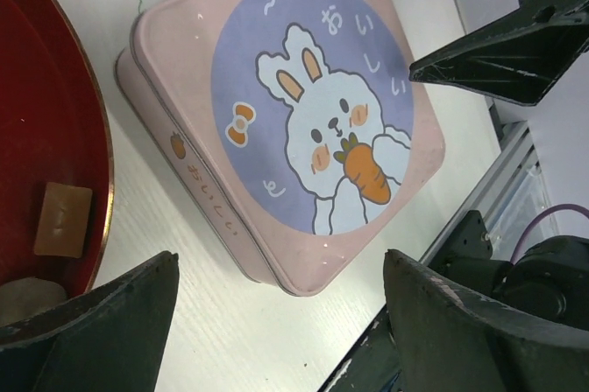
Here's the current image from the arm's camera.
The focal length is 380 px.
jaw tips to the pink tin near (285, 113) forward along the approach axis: 0.107m.
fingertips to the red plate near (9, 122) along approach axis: 0.075m.
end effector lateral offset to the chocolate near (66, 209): Left by 0.108m.
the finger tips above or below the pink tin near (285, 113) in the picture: Below.
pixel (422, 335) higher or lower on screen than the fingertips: Lower.
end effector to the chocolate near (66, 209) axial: 0.041m.
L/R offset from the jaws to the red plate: Left by 0.136m.
